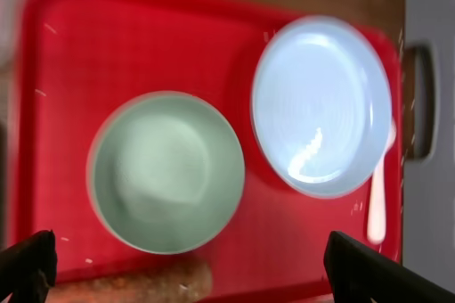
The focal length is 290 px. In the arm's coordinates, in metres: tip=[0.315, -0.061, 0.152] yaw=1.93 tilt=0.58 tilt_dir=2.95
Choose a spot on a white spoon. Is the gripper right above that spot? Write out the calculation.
White spoon: at (377, 204)
Where the gripper would land: (130, 187)
Offset right in the picture: about 0.290 m
Offset up in the picture: about -0.029 m
Picture right, in the arm's axes = (cos(yaw), sin(yaw)) = (cos(1.93), sin(1.93)) = (-0.352, 0.936)
Picture up, in the arm's axes = (-sin(yaw), cos(yaw)) = (-0.936, -0.352)
Move = offset right * picture right + offset up * picture up = 0.290 * (-0.352, 0.936) + (-0.029) * (-0.936, -0.352) = (-0.075, 0.282) m
Goal = tip + move = (0.315, -0.061) + (-0.075, 0.282) = (0.240, 0.221) m
Length of the move = sqrt((-0.075)^2 + 0.282^2) = 0.292 m
Lined up (within 0.02 m)? 0.292 >= 0.02, so no
